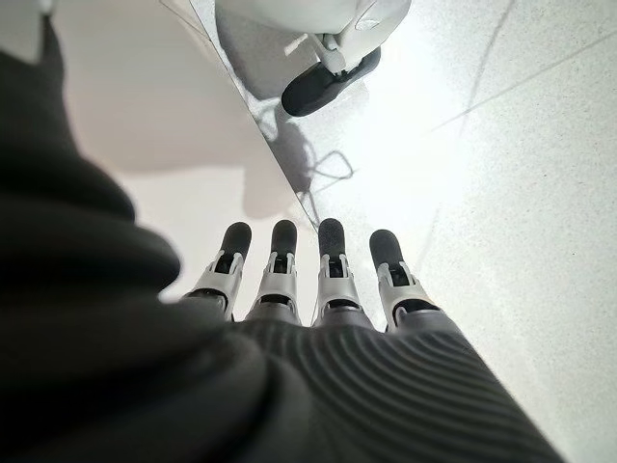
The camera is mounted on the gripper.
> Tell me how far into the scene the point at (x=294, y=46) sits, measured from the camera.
I'd say 515 millimetres.
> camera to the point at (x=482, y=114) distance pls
476 millimetres from the camera.
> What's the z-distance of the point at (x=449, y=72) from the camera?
About 473 millimetres from the camera.
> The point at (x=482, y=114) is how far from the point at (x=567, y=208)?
Estimated: 215 millimetres.
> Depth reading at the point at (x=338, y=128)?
Estimated at 534 millimetres.
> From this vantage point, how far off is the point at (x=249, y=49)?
About 535 millimetres from the camera.
